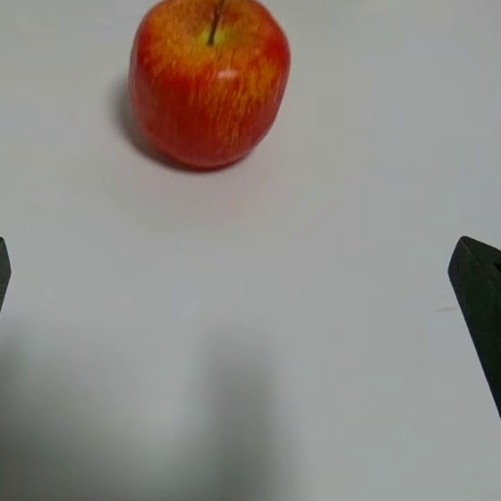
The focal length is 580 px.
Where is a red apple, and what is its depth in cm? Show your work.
Position in the image: (209, 75)
Edges: (130, 59), (283, 98)
Size in the image = sqrt((283 - 130)^2 + (98 - 59)^2) = 158 px
Physical size ≈ 7.4 cm
Depth = focal length * physical size / size in the image = 580 * 7.4 / 158 = 27.2 cm
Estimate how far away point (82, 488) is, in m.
0.213
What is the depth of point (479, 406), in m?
0.250
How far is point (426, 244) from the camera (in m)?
0.300
